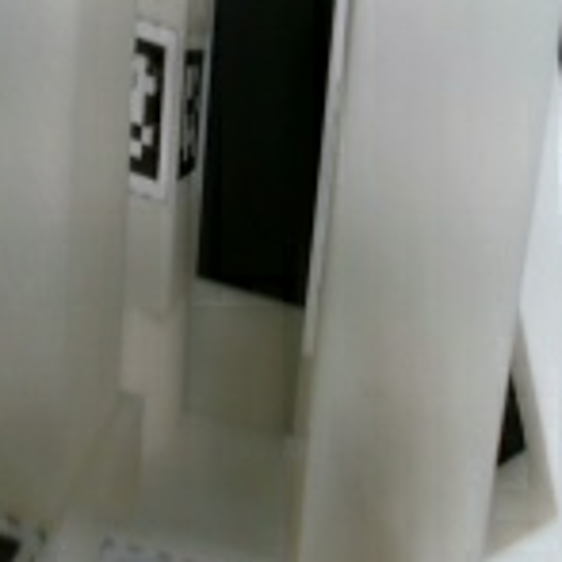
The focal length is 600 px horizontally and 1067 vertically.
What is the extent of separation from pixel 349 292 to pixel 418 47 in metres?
0.022

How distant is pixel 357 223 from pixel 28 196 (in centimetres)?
4.8

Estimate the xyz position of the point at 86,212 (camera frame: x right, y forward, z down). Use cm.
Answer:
(-3.1, 9.8, -0.6)

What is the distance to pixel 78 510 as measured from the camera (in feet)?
0.329

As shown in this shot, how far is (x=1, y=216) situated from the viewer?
9.3cm

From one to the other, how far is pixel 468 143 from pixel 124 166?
64 millimetres

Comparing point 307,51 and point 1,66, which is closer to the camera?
point 1,66

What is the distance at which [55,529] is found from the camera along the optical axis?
98 millimetres

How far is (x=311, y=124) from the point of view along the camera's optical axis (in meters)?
0.187

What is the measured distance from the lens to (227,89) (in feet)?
0.614

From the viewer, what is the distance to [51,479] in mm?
98

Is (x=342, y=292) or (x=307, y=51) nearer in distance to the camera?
(x=342, y=292)

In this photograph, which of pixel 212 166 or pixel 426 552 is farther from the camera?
pixel 212 166

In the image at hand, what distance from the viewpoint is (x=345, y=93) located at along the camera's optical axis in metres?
0.088

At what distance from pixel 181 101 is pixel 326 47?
48 mm

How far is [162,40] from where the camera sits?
156 millimetres

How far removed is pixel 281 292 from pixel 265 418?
23 millimetres

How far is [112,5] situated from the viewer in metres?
0.103

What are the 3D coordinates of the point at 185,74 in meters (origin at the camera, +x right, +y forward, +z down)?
(-0.025, 0.160, -0.030)

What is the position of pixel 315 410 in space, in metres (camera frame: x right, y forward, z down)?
(0.005, 0.094, 0.011)

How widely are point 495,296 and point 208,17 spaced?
11.1 centimetres
